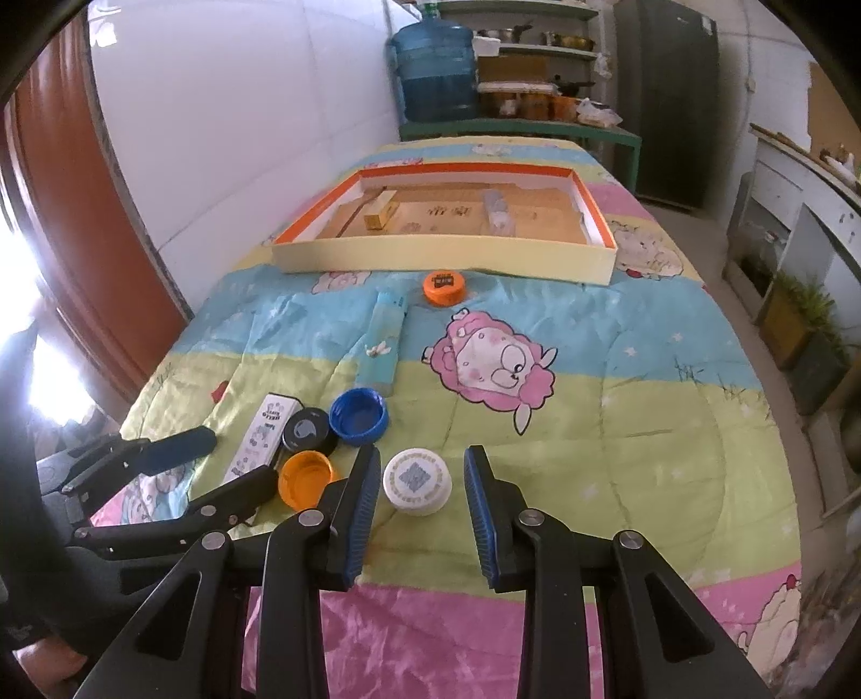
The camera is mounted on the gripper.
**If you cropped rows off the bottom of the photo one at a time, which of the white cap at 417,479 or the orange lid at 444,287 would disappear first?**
the white cap

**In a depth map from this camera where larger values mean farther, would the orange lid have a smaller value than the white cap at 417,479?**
no

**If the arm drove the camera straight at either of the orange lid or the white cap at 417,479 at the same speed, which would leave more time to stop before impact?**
the orange lid

